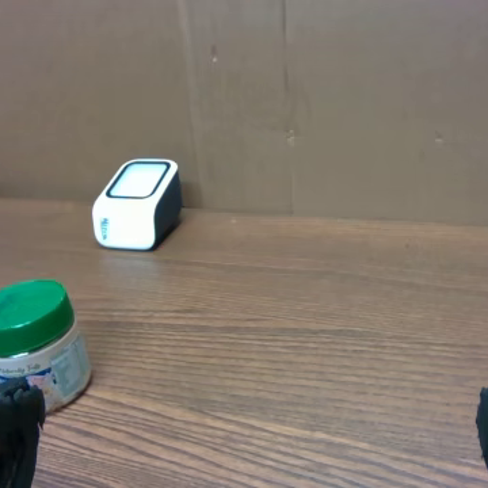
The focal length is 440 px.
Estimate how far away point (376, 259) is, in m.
0.516
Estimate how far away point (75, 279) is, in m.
0.516
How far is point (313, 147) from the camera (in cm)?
60.4
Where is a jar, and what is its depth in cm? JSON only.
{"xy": [23, 324], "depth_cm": 29.8}
